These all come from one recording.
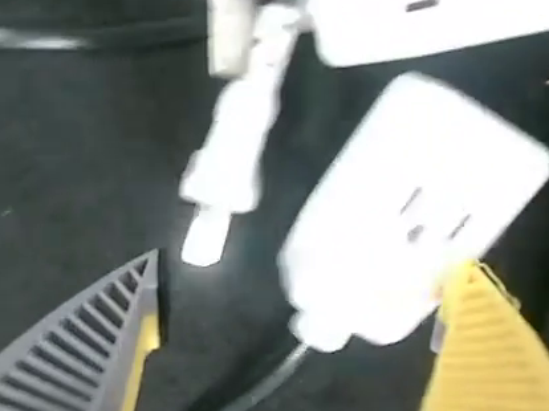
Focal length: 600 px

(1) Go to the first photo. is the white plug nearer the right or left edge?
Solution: right
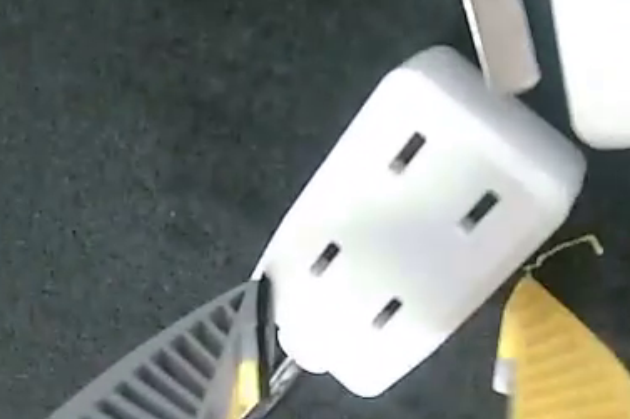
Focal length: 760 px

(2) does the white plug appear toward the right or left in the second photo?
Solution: right
